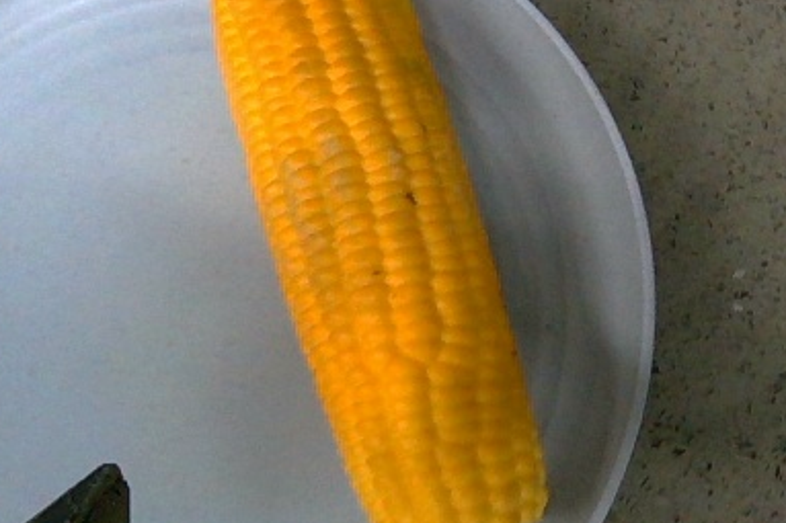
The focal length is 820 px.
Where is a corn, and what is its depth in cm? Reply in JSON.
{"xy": [374, 228], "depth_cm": 16.7}
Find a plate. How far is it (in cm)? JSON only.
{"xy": [7, 376], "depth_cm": 20.4}
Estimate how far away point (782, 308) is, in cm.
21.8
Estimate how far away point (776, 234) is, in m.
0.225
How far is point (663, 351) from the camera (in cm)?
21.3
